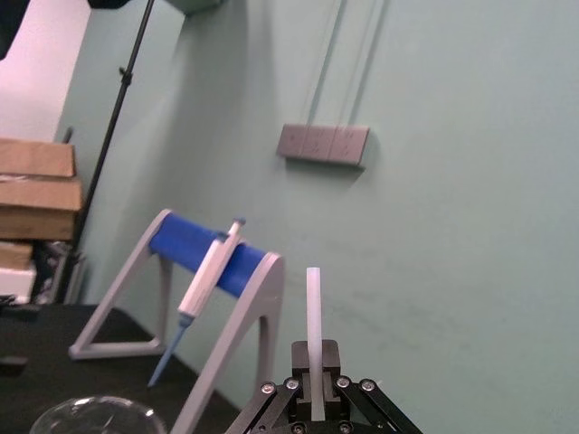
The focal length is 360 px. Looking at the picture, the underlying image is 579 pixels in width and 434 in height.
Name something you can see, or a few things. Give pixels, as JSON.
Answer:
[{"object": "rod", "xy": [314, 303]}]

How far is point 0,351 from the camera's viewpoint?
538 millimetres

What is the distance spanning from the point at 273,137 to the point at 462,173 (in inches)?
21.27

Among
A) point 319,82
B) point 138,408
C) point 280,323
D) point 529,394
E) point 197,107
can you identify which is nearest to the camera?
point 138,408

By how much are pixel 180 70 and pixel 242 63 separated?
398 millimetres

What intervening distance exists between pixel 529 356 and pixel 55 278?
67.70 inches

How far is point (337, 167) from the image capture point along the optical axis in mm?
878

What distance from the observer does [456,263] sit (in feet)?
2.204

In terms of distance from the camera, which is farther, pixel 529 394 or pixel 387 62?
pixel 387 62

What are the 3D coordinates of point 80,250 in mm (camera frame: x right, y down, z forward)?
(-1049, 139, 1743)

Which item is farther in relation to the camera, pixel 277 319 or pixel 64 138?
pixel 64 138

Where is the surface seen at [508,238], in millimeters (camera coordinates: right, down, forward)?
(382, 27, 626)

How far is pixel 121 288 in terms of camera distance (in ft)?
1.980

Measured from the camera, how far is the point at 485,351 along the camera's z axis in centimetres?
61.5

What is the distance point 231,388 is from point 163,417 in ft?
1.550

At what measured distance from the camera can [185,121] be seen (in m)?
1.352

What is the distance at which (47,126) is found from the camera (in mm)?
2323

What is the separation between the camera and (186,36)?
1.476 meters
